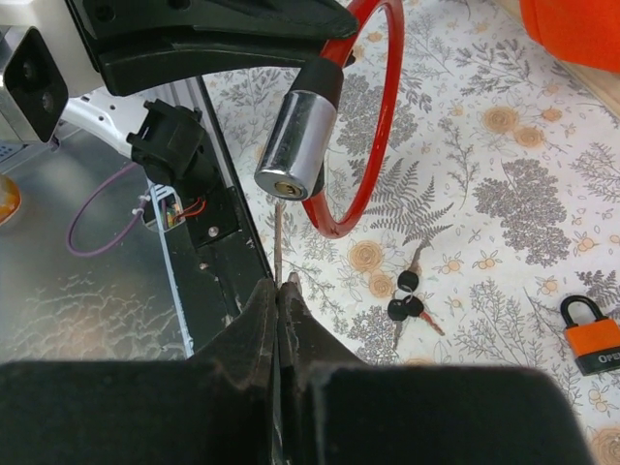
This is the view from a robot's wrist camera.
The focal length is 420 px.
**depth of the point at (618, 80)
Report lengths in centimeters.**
46.7 cm

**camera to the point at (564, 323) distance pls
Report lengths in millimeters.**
426 mm

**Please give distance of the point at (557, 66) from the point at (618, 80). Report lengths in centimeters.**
8.9 cm

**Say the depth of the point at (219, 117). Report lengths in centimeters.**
66.4 cm

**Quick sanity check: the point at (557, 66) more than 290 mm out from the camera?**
yep

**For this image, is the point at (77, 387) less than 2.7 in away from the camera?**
yep

